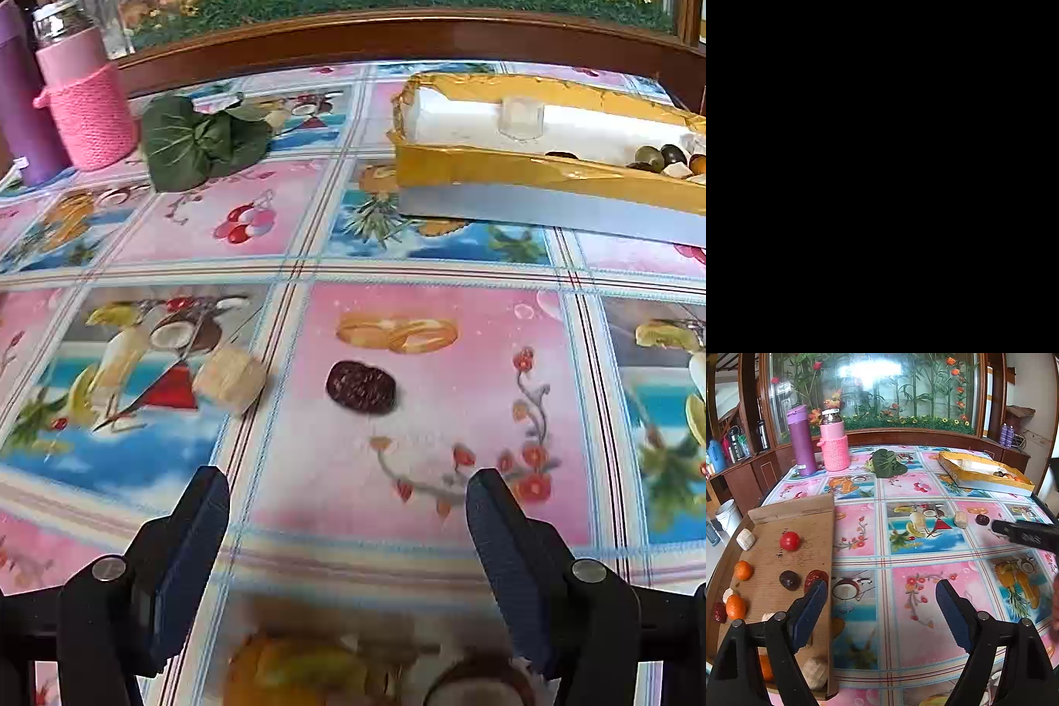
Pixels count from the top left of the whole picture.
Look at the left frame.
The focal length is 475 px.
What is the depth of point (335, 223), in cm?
27.9
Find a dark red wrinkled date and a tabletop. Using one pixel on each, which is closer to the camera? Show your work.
Dark red wrinkled date: at (363, 388), depth ≈ 18.3 cm
Tabletop: at (430, 252), depth ≈ 25.2 cm
Comparison: 18.3 < 25.2
Closer: dark red wrinkled date
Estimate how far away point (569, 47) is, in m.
0.923
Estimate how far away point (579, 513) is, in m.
0.147
